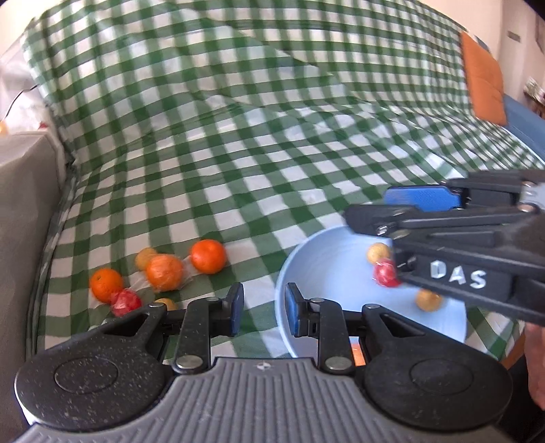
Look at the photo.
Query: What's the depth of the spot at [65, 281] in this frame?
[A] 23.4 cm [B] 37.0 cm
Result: A
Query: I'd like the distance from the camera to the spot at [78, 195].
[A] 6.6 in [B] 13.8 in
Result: B
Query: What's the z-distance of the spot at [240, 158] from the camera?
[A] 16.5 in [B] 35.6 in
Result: A
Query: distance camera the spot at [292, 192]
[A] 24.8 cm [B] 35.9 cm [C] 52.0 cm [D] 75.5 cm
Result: B
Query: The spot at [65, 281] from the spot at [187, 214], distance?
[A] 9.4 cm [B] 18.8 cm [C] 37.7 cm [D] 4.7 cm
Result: B
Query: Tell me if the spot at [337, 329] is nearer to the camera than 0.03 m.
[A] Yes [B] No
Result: B
